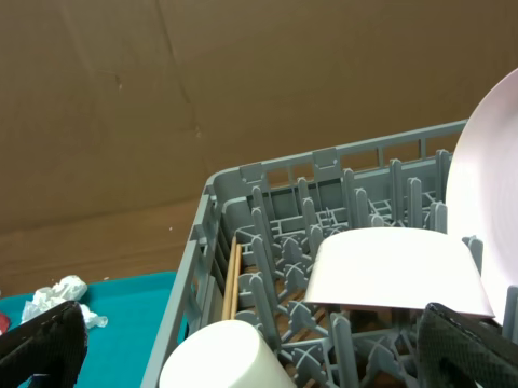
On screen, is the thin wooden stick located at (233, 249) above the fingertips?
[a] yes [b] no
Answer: [a] yes
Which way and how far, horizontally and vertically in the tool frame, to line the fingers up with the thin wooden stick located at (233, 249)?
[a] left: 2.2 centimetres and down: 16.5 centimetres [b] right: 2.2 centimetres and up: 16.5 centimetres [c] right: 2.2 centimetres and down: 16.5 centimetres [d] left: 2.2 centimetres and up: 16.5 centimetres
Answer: [a] left: 2.2 centimetres and down: 16.5 centimetres
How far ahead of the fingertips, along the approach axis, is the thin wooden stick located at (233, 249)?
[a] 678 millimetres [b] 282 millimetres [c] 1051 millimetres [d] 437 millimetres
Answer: [b] 282 millimetres
